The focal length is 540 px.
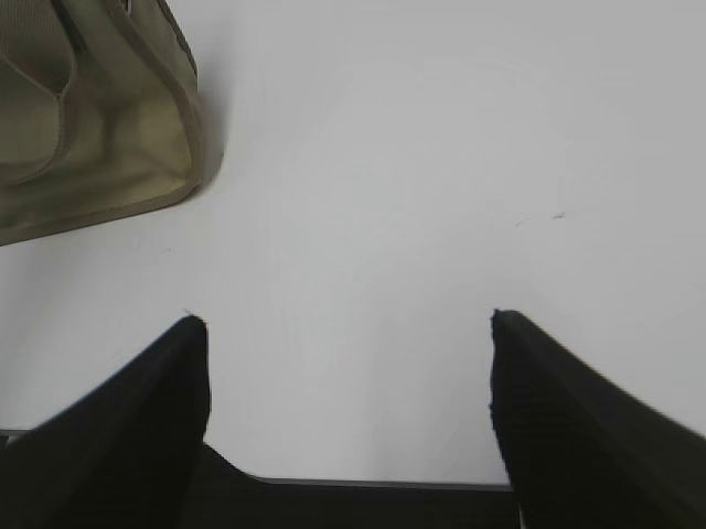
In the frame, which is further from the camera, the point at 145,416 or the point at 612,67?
the point at 612,67

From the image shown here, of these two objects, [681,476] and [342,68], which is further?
[342,68]

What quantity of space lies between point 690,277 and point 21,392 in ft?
1.48

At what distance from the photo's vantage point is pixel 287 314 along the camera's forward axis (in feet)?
1.23

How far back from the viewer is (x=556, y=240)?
379 mm

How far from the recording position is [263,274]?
1.303 feet

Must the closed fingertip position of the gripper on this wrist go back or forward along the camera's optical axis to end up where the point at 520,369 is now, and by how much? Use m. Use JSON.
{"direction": "back", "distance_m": 0.021}

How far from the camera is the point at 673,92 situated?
44.1 cm

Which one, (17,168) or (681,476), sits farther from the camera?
(17,168)

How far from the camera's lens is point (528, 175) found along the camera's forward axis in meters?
0.41

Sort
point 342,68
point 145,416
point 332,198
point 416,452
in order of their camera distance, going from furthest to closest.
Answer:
point 342,68, point 332,198, point 416,452, point 145,416

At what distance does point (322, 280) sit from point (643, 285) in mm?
212

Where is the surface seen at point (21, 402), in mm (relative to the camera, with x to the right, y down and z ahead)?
(-225, 107, 367)

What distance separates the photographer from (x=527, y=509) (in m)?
0.10

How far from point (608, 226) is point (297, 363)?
234 mm

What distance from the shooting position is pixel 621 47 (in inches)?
18.87

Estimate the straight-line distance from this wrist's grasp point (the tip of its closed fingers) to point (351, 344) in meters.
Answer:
0.24

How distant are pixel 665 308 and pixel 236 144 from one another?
1.158ft

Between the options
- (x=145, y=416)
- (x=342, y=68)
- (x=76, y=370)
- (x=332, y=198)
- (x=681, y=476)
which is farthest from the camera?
(x=342, y=68)

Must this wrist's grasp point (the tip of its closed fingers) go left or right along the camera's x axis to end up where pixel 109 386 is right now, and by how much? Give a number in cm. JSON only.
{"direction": "left", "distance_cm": 3.9}

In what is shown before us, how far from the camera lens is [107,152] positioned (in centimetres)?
41.8

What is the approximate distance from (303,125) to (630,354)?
0.31m

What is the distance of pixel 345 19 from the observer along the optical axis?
56.0 cm

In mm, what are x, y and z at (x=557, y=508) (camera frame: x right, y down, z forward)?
(32, 42, 87)

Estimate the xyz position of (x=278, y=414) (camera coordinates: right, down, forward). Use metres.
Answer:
(-0.048, 0.106, 0.337)

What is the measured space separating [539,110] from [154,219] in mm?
329

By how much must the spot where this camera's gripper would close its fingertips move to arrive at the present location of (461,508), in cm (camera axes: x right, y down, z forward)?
(5.8, 11.6, 17.0)
